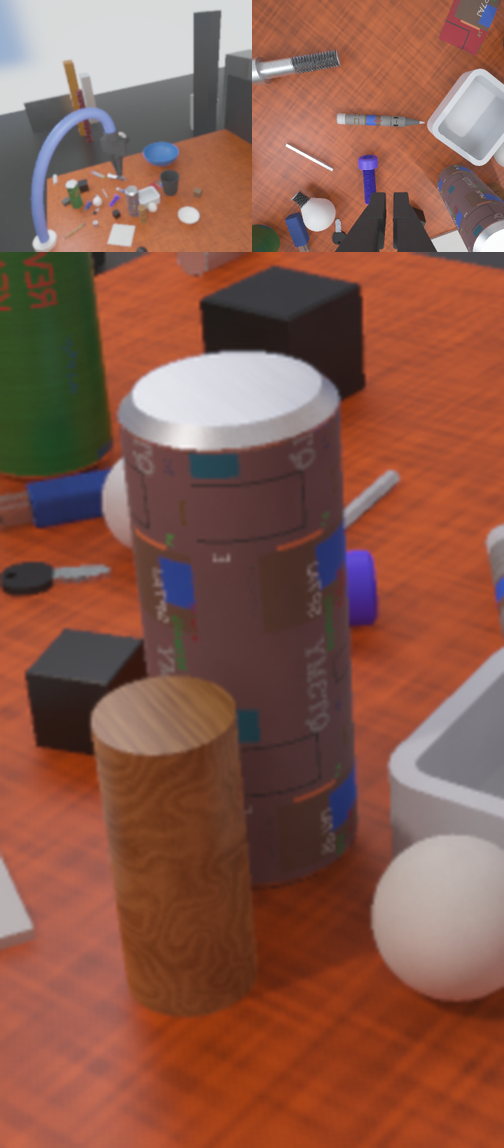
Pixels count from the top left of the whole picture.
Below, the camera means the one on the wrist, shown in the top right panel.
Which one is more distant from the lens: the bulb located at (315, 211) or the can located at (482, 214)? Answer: The bulb sits farther back.
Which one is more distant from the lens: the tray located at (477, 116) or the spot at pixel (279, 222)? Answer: The spot at pixel (279, 222) sits farther back.
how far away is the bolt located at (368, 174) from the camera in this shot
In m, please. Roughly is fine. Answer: 0.27 meters.
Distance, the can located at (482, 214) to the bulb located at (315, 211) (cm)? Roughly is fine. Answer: It's about 19 centimeters.
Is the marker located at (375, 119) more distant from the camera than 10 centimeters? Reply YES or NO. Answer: YES
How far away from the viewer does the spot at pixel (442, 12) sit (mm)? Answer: Approximately 249 millimeters.
